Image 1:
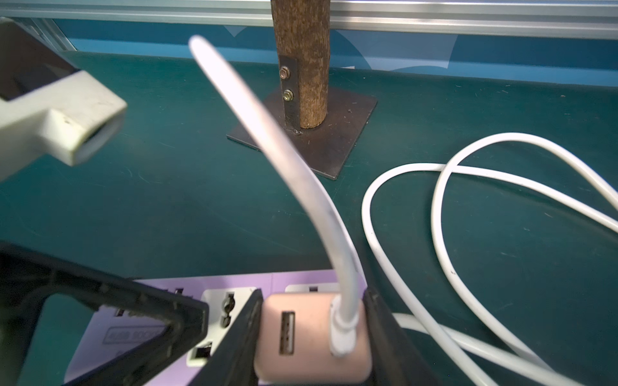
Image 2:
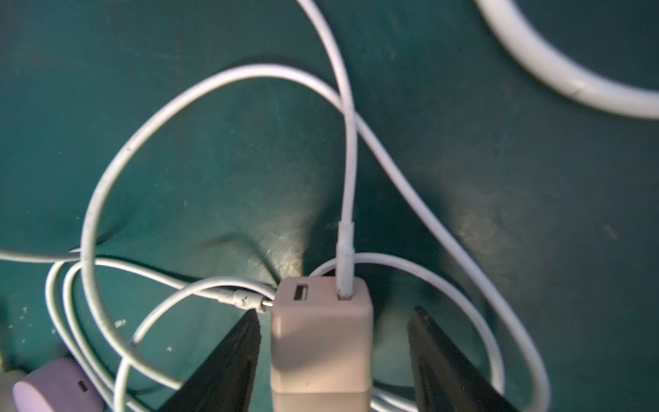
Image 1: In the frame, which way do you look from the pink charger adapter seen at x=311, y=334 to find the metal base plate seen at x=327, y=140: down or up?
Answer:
up
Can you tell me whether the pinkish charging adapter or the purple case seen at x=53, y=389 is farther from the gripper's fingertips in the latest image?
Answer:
purple case
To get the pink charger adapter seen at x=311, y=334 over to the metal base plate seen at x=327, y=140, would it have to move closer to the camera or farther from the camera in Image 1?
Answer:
farther
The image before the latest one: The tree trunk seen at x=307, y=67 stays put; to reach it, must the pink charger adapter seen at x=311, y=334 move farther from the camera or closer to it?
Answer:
farther
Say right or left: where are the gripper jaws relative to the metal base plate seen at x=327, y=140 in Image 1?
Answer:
left
